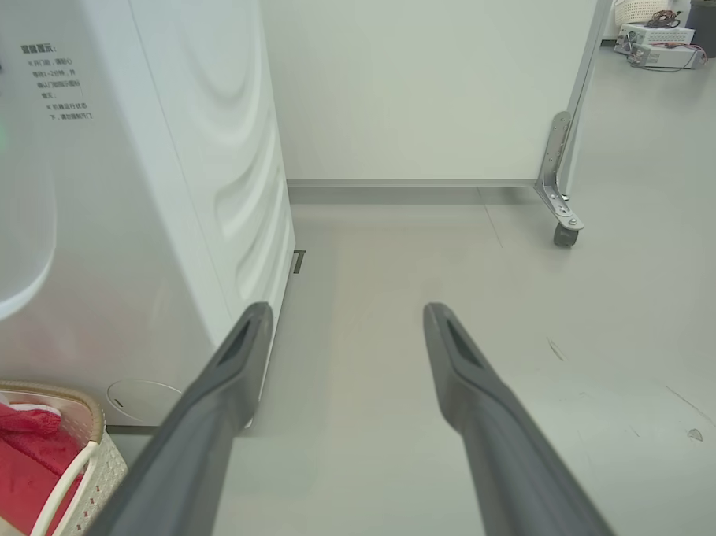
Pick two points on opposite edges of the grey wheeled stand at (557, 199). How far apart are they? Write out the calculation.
Actual size ≈ 25.6 cm
Endpoints: (551, 129), (562, 246)
Size in pixels = sqrt((562 - 551)^2 + (246 - 129)^2) = 118 px
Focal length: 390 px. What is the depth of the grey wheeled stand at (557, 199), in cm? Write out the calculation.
Depth = focal length * actual size / size in pixels = 390 * 25.6 / 118 = 84.6 cm
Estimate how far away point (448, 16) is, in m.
0.698
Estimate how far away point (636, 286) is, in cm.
71.7
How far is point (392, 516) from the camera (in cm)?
45.1
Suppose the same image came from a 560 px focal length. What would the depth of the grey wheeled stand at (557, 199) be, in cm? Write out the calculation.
Depth = focal length * actual size / size in pixels = 560 * 25.6 / 118 = 121.5 cm
